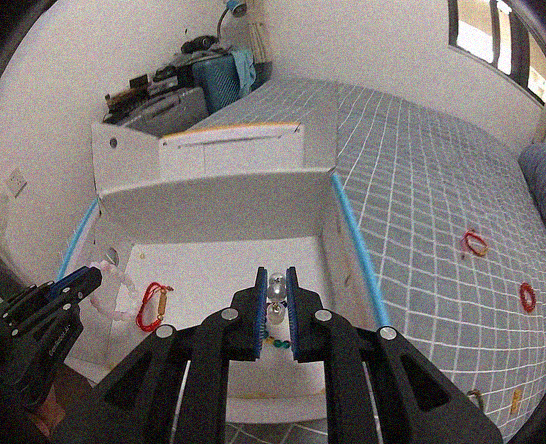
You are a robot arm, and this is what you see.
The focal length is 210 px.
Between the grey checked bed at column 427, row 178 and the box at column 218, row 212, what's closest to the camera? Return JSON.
{"answer": "box"}

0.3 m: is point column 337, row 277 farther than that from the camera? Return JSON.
{"answer": false}

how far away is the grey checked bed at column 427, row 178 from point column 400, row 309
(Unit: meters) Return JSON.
{"answer_m": 0.388}

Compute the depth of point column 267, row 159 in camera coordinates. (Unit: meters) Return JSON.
{"answer_m": 0.444}

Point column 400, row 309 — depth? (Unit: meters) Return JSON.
{"answer_m": 0.225}

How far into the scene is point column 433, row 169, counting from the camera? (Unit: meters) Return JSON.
{"answer_m": 0.471}

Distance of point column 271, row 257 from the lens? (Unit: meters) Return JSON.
{"answer_m": 0.294}

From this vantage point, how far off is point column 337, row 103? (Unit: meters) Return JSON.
{"answer_m": 0.215}

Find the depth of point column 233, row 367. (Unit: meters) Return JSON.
{"answer_m": 0.194}

